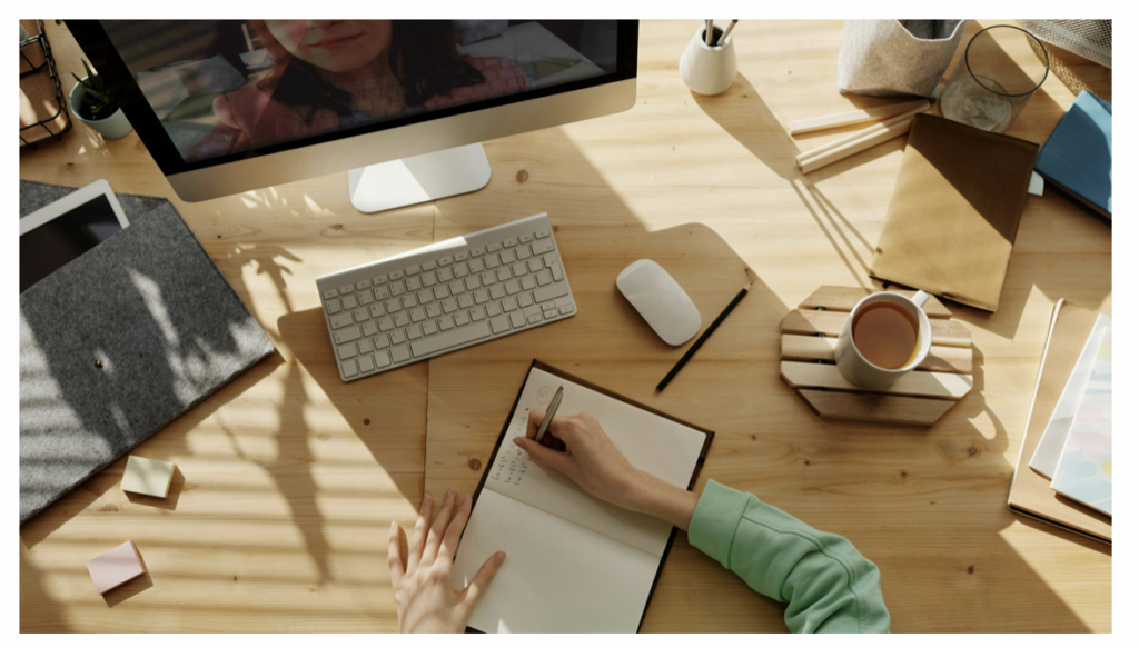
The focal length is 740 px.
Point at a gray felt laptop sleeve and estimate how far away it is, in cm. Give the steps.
Position in the image: (119, 345)
Opposite edges: (19, 519), (190, 232)
Size in the image = √((190 − 19)² + (519 − 232)²) = 334 px
Actual size ≈ 37.1 cm
Distance = focal length × actual size ÷ size in the image = 740 × 37.1 ÷ 334 = 82.2 cm
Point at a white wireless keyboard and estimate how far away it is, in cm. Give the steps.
Position in the image: (444, 296)
Opposite edges: (328, 330), (561, 262)
Size in the image = √((561 − 328)² + (330 − 262)²) = 243 px
Actual size ≈ 27.6 cm
Distance = focal length × actual size ÷ size in the image = 740 × 27.6 ÷ 243 = 84.0 cm
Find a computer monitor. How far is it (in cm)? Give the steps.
Position in the image: (354, 93)
Opposite edges: (117, 98), (632, 89)
Size in the image = √((632 − 117)² + (98 − 89)²) = 515 px
Actual size ≈ 50.8 cm
Distance = focal length × actual size ÷ size in the image = 740 × 50.8 ÷ 515 = 73.0 cm
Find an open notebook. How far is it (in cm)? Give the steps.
Position in the image: (571, 522)
Opposite edges: (514, 630), (632, 402)
Size in the image = √((632 − 514)² + (630 − 402)²) = 257 px
Actual size ≈ 26.7 cm
Distance = focal length × actual size ÷ size in the image = 740 × 26.7 ÷ 257 = 76.9 cm
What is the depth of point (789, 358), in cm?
82.8
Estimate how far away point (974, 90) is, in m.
0.905
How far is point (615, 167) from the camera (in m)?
0.926
